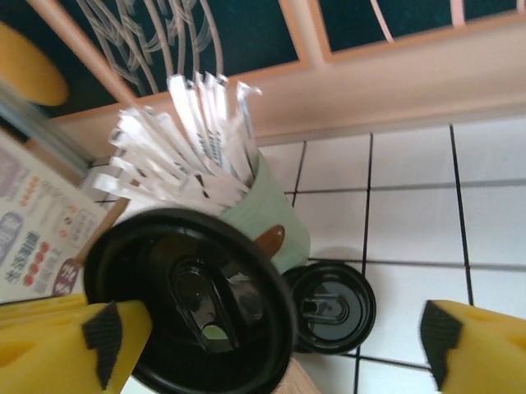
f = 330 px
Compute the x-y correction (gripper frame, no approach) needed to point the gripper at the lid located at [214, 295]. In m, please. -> left: 0.022 m, down: 0.024 m
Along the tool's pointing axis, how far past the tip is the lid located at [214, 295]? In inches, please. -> 1.4 in
